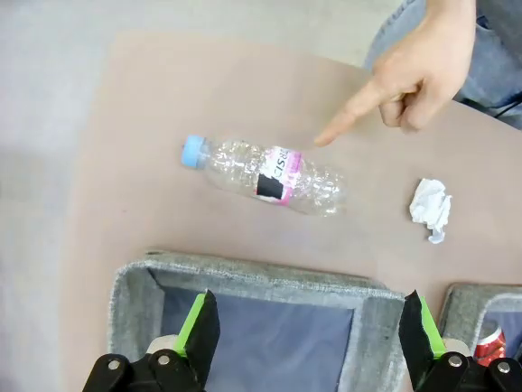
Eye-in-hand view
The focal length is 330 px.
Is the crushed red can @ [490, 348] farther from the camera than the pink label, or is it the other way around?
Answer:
the crushed red can
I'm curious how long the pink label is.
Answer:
56 millimeters
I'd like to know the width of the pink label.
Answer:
39 millimeters
